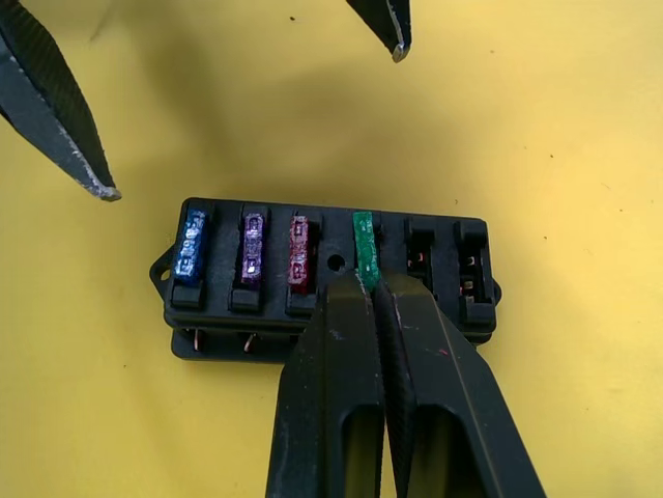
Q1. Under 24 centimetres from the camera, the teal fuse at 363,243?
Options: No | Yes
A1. Yes

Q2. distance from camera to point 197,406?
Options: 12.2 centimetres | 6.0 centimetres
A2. 12.2 centimetres

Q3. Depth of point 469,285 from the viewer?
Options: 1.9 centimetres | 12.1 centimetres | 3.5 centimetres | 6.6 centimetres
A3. 12.1 centimetres

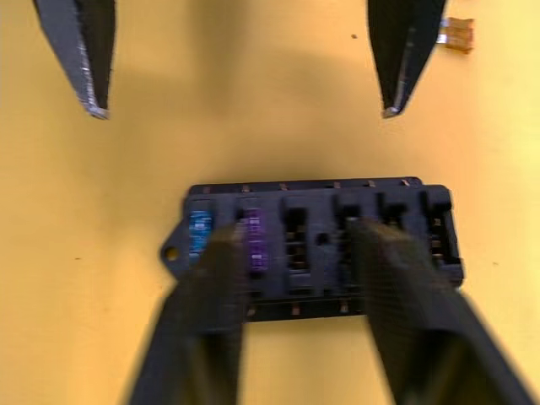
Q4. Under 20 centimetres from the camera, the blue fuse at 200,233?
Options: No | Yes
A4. Yes

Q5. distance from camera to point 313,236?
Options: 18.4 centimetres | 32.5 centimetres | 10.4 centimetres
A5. 10.4 centimetres

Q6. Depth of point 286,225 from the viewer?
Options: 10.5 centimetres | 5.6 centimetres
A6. 10.5 centimetres

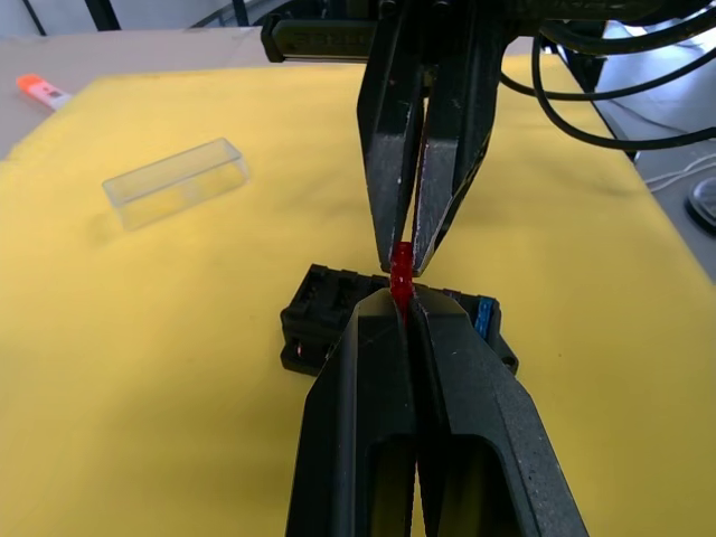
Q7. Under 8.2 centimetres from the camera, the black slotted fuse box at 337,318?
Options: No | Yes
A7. No

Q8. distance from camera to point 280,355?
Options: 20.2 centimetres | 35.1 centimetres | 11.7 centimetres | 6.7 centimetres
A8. 20.2 centimetres

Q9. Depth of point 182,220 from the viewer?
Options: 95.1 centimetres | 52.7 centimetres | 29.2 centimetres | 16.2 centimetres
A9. 29.2 centimetres

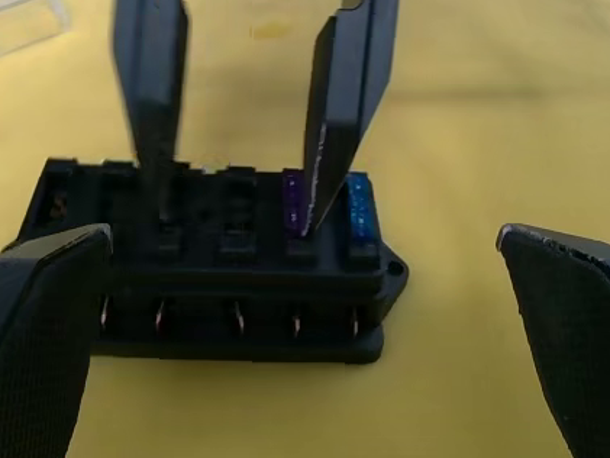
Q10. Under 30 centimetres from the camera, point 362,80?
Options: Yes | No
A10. Yes

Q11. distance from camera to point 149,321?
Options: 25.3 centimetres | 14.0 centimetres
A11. 14.0 centimetres

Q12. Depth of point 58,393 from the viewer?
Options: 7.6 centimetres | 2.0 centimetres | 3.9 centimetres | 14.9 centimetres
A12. 7.6 centimetres

